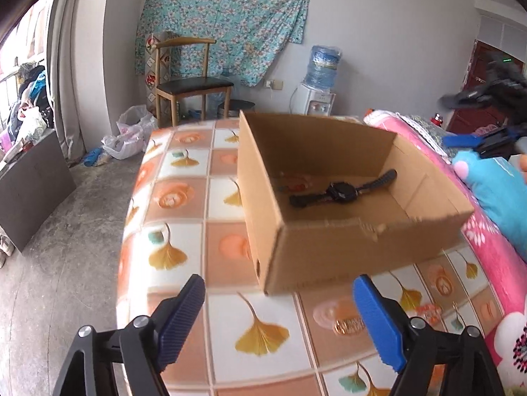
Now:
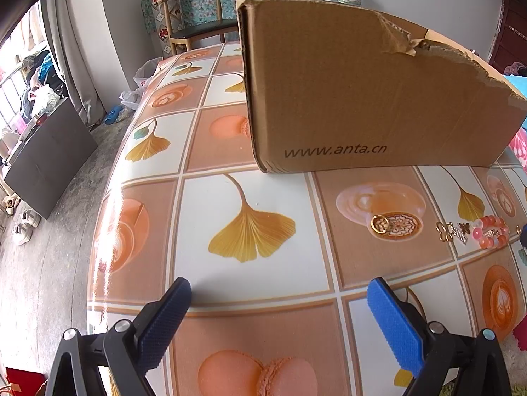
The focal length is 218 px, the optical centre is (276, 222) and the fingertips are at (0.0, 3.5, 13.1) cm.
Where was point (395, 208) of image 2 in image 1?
[352, 313]
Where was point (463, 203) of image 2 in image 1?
[403, 299]
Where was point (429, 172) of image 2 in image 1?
[380, 280]
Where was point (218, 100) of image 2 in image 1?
[220, 214]
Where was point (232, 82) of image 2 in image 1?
[228, 191]
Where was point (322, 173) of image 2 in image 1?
[303, 293]
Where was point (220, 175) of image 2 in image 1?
[235, 294]
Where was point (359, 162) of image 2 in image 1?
[328, 284]
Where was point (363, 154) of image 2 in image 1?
[332, 280]
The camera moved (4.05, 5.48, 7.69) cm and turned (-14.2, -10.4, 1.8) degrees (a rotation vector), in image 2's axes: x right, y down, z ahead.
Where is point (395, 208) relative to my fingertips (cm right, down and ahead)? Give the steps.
Match in image 1: (352, 313)
Lens distortion: too large to triangulate
Depth ≈ 14.0 cm
Right of the camera ≈ 8.6 cm
Down from the camera ≈ -1.0 cm
From the fingertips = (right, down, depth) − fingertips = (8.6, -1.0, 14.0) − (0.0, 3.5, 13.1) = (8.6, -4.5, 0.9) cm
Between the fingers? no
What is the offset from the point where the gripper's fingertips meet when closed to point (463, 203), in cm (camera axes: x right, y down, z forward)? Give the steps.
Match in image 1: (403, 299)
Lens distortion: too large to triangulate
Depth ≈ 14.3 cm
Right of the camera ≈ 16.9 cm
Down from the camera ≈ -1.7 cm
From the fingertips = (right, down, depth) − fingertips = (16.9, -1.7, 14.3) − (0.0, 3.5, 13.1) = (16.9, -5.2, 1.2) cm
Between the fingers? no
